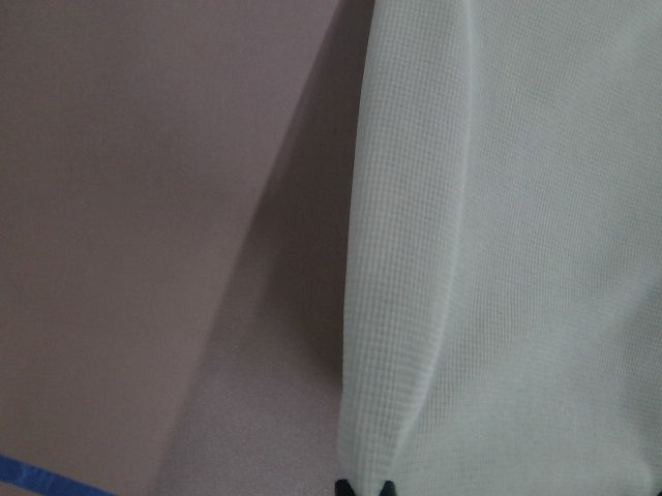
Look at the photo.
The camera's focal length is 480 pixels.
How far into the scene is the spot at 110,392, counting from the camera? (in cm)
Its depth is about 20 cm.

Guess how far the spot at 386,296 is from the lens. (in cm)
I'd say 16 cm.

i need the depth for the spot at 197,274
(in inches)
Maybe 8 in.

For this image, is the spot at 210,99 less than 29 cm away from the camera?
yep

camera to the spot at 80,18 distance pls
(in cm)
Looks like 19 cm.

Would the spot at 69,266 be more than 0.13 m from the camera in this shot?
yep

